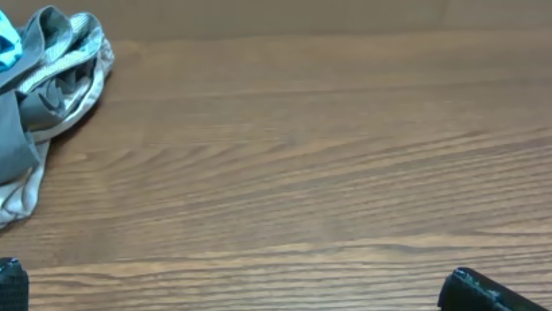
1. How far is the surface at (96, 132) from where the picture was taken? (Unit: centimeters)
Roughly 39.4 centimeters.
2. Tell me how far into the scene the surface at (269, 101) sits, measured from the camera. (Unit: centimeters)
45.8 centimeters, roughly.
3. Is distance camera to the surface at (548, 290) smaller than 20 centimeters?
no
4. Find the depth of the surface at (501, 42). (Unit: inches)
The camera is 24.4 inches from the surface at (501, 42).
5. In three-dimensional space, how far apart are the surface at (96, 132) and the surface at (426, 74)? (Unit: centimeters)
Close to 37.6 centimeters.
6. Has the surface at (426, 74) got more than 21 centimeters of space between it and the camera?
yes
